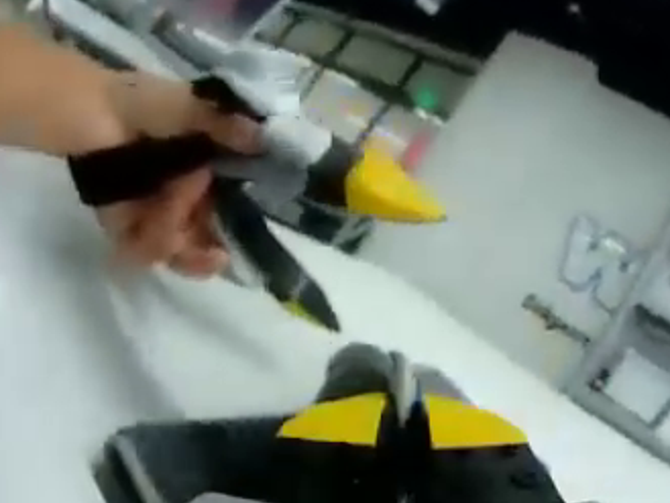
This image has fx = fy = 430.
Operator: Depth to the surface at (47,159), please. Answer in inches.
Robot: From the viewpoint of this photo, the surface at (47,159) is 14.0 inches away.
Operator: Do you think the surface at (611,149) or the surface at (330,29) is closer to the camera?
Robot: Depth-wise, of the surface at (611,149) and the surface at (330,29), the nearer is the surface at (611,149).
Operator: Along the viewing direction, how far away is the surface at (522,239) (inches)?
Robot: From where the picture was taken, the surface at (522,239) is about 104.3 inches away.
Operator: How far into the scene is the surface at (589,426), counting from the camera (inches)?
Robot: The image puts the surface at (589,426) at a depth of 30.4 inches.
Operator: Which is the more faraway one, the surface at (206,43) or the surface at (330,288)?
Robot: Checking the surface at (206,43) against the surface at (330,288), the farther from the camera turns out to be the surface at (330,288).
